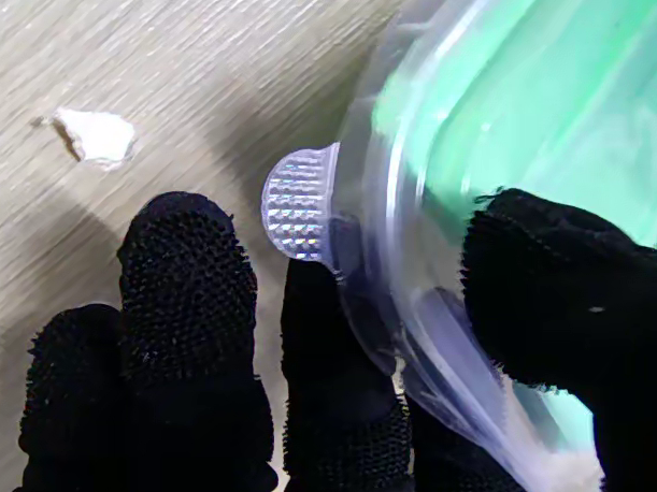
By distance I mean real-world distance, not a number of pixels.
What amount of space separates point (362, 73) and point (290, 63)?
0.050 ft

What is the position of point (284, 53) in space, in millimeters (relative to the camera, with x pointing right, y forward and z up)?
(-8, 114, 35)

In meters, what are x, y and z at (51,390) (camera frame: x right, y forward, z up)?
(-0.046, 0.101, -0.024)

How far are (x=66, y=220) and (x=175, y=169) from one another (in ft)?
0.069

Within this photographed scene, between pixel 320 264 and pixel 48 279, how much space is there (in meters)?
0.050

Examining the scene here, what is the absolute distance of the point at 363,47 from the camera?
122 mm

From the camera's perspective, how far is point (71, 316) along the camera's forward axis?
0.353 ft

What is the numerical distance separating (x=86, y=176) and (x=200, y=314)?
0.124 ft

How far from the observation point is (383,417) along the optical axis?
10.8 cm

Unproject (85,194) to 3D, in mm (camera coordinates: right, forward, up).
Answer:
(-42, 108, 8)

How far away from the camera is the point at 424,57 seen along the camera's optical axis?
0.372ft

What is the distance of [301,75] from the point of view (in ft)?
0.387

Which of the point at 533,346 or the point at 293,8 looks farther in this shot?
the point at 293,8

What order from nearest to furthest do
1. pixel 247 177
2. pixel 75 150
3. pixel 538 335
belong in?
pixel 538 335, pixel 75 150, pixel 247 177

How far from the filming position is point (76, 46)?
3.75 inches

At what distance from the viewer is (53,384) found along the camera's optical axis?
101mm

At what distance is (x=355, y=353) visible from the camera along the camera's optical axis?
10.9 centimetres

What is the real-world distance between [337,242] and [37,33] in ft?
0.181

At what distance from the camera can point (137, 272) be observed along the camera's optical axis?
85 millimetres

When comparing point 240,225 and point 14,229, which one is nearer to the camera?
point 14,229

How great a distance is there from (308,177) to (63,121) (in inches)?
1.58

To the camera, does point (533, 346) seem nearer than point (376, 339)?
Yes

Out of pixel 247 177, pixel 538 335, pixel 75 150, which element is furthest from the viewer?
pixel 247 177
